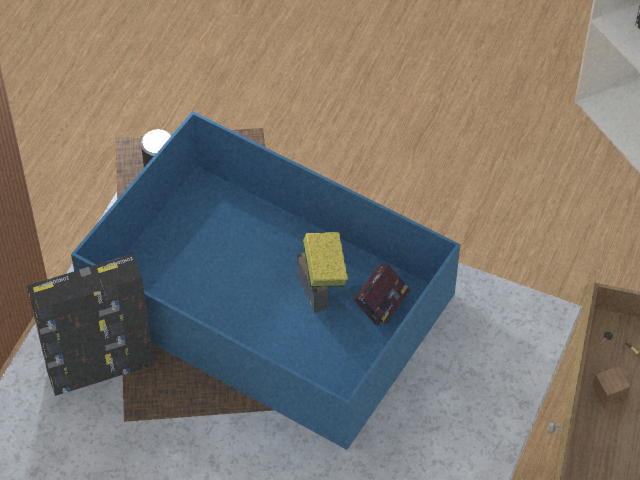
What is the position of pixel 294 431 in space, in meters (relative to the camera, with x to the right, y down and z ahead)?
(-0.047, 0.352, 3.328)

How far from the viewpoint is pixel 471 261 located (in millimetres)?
4430

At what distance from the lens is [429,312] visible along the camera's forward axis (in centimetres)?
338.4

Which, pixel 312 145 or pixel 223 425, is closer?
pixel 223 425

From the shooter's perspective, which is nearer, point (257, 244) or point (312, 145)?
point (257, 244)

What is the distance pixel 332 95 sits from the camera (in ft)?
15.512

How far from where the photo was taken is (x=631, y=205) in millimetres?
4528

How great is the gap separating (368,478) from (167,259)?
0.611m

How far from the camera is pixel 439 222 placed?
449.6cm

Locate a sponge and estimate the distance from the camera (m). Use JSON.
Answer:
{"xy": [325, 260], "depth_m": 3.416}

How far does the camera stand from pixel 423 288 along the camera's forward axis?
3.501 m

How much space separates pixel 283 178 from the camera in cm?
352.1

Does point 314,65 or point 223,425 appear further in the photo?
point 314,65

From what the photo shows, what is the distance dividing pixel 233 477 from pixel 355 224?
55.9 cm

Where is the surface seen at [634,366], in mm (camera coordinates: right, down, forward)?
(664, 267, 3824)

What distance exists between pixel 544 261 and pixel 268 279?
1.125 m

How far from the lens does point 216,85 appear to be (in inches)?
186.87

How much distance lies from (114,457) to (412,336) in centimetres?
59.0
